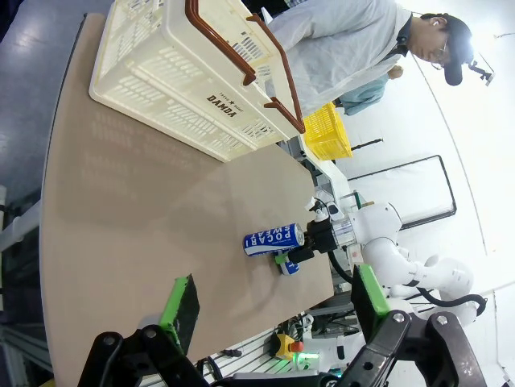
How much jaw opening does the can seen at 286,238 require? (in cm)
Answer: 5.0 cm
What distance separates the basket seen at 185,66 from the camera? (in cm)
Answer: 35.6 cm
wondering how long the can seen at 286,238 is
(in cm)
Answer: 13.8 cm
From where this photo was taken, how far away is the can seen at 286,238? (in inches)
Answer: 24.2 in
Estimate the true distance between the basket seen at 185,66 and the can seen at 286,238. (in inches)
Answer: 15.7 in
